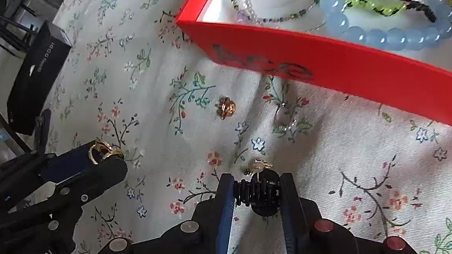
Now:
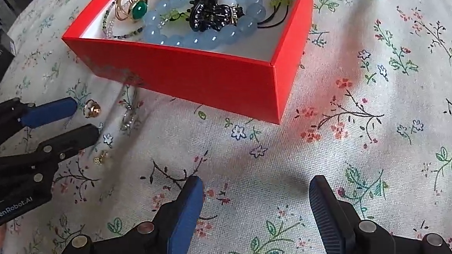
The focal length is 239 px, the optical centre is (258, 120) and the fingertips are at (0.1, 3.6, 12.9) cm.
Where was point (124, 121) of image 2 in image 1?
[277, 121]
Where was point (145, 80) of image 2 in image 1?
[318, 76]
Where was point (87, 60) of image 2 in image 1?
[209, 47]
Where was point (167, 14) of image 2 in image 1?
out of view
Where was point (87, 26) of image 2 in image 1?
[206, 5]
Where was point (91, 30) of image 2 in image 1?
[213, 11]
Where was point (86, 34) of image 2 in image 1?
[206, 16]
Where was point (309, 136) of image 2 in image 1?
out of view
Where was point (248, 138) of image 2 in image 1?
[429, 140]
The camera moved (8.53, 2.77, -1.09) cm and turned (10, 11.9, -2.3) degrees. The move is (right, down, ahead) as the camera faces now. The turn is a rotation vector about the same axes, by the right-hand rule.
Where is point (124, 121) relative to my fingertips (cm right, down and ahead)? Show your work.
Same point in image 1: (277, 121)
Lens distortion: too large to triangulate
Estimated depth ≈ 16.5 cm
Right of the camera ≈ -10.4 cm
Down from the camera ≈ 0.0 cm
From the fingertips = (right, down, depth) − fingertips = (-10.4, 0.0, 16.5) − (0.1, 3.6, 12.9) = (-10.5, -3.6, 3.6) cm
Between the fingers? no
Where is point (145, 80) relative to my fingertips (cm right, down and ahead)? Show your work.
Same point in image 1: (318, 76)
Lens distortion: too large to triangulate
Estimated depth ≈ 15.3 cm
Right of the camera ≈ -7.9 cm
Down from the camera ≈ -2.9 cm
From the fingertips = (right, down, depth) − fingertips = (-7.9, -2.9, 15.3) − (0.1, 3.6, 12.9) = (-8.0, -6.5, 2.4) cm
Between the fingers? no
